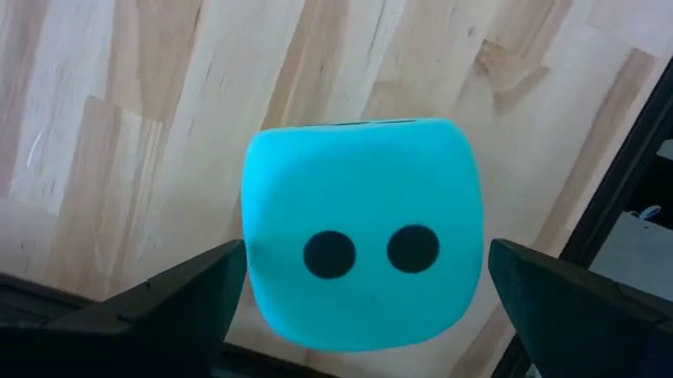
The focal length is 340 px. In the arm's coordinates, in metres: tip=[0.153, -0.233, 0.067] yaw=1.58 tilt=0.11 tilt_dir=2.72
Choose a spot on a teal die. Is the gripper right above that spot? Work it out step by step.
Teal die: pixel (361, 200)
Going straight down, the gripper lands at: (371, 251)
Gap right in the picture ≈ -0.004 m
Gap up in the picture ≈ 0.019 m
Picture right, in the arm's axes = (cos(yaw), sin(yaw)) = (cos(1.58), sin(1.58)) = (-0.009, 1.000)
Picture up, in the arm's axes = (-sin(yaw), cos(yaw)) = (-1.000, -0.009)
Move = gap right * picture right + gap up * picture up = -0.004 * (-0.009, 1.000) + 0.019 * (-1.000, -0.009) = (-0.019, -0.004) m
Goal = tip + move = (0.153, -0.233) + (-0.019, -0.004) = (0.134, -0.237) m
Length of the move = sqrt((-0.019)^2 + (-0.004)^2) = 0.019 m
Lined up (within 0.02 m)? 0.019 < 0.02, so yes
